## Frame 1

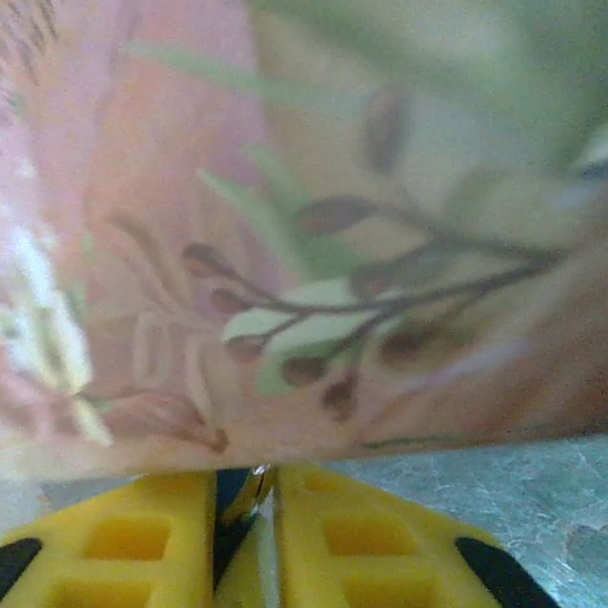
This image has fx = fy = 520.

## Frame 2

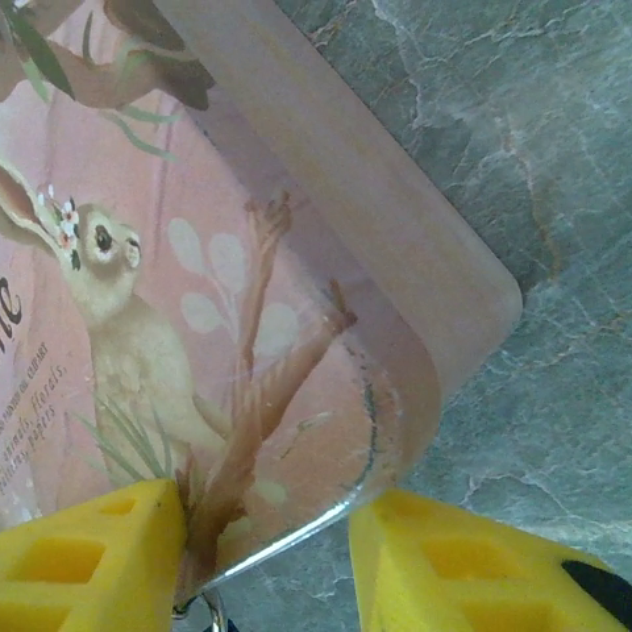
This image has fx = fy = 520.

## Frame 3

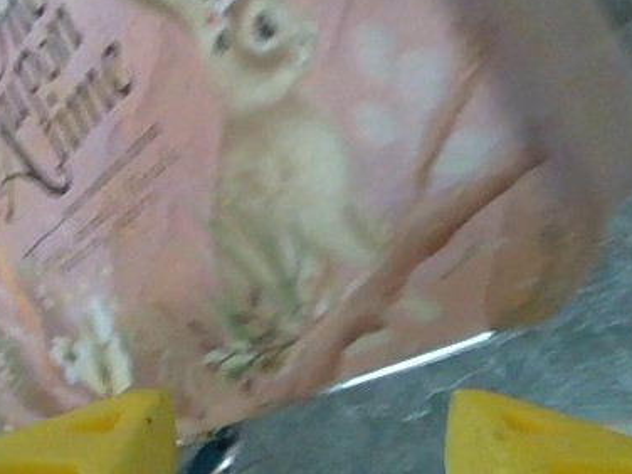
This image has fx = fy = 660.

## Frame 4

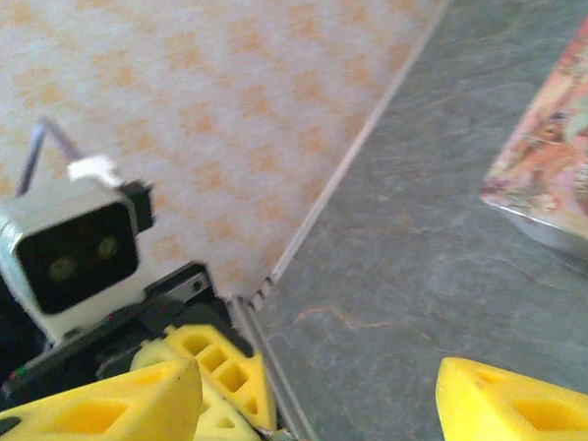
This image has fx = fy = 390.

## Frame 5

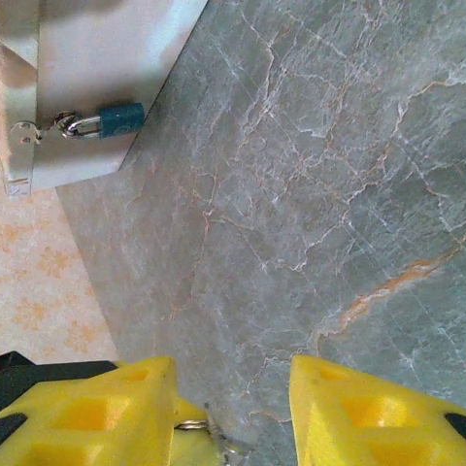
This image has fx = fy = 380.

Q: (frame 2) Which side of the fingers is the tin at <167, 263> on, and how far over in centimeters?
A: 1.6cm to the left.
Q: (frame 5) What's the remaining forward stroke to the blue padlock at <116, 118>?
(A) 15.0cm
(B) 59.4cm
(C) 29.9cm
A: (A) 15.0cm
